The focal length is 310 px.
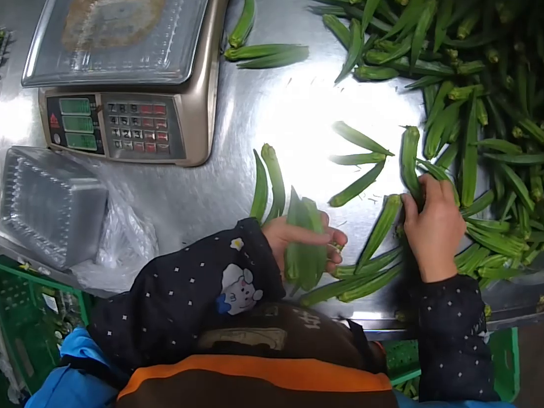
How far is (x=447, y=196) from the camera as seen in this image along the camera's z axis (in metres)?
0.353

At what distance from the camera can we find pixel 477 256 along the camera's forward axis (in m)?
0.407

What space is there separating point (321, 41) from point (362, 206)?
263mm

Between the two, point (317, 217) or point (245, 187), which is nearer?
point (317, 217)

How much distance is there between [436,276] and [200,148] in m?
0.354

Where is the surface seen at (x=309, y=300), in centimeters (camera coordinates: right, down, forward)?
(5.3, 14.3, 43.3)

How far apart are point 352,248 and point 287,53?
30.7 centimetres

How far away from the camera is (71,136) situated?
43.0 cm

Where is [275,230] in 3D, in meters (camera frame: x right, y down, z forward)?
(0.003, 0.028, 0.326)

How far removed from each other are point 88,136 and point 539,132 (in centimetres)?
68.3

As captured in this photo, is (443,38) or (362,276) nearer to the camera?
(443,38)

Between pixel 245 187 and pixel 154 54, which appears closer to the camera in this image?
pixel 154 54

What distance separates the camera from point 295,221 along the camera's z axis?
0.354 m

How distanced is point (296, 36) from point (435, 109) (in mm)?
242

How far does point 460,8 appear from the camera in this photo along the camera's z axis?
11.80 inches

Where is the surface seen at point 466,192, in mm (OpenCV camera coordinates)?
(287, -12, 387)

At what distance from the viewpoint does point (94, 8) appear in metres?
0.335

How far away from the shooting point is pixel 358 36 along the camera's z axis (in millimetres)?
381

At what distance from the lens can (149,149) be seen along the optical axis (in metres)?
0.415

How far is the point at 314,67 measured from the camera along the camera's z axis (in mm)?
422

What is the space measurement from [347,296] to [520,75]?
40.8cm
